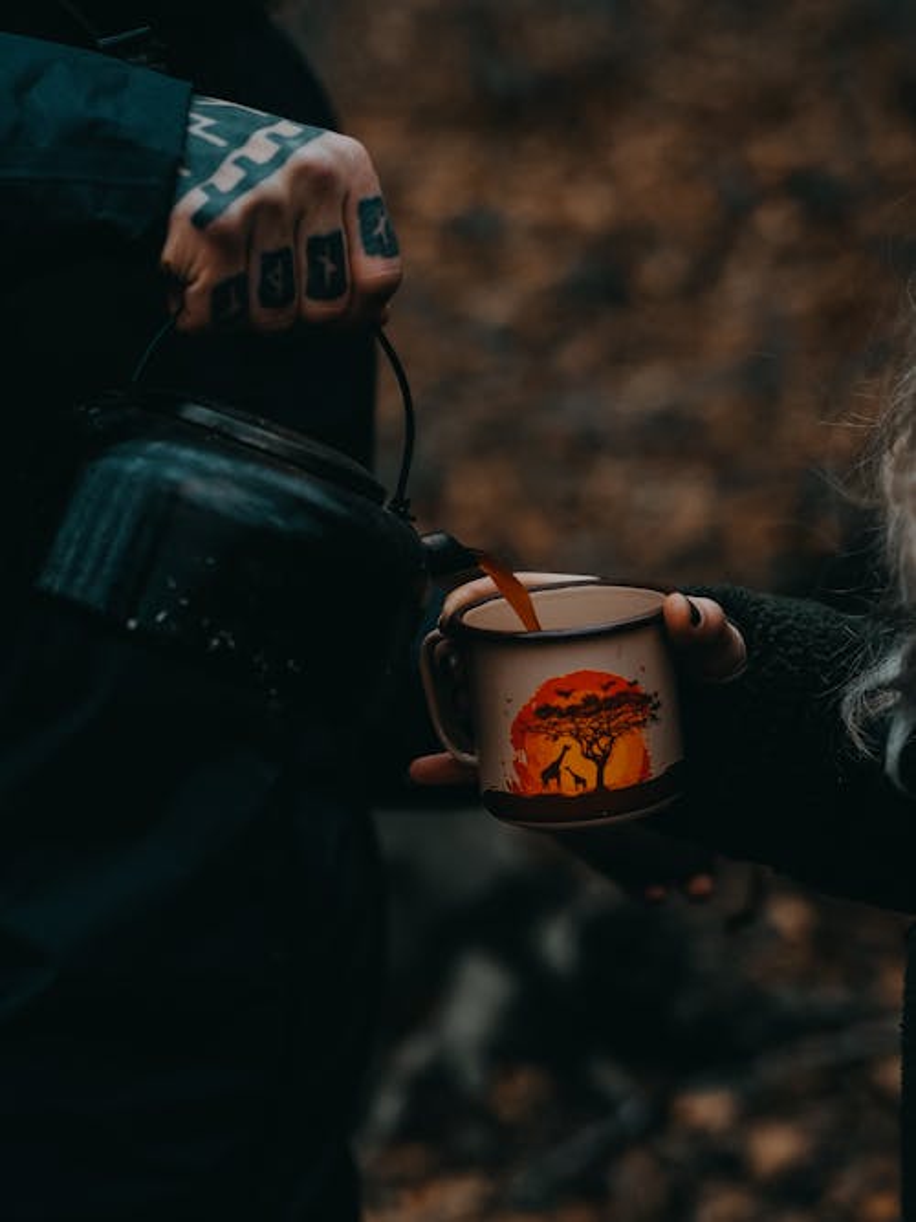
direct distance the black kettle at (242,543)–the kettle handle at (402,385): 173 mm
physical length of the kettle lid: 105 mm
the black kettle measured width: 142 mm
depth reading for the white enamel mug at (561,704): 1123 mm
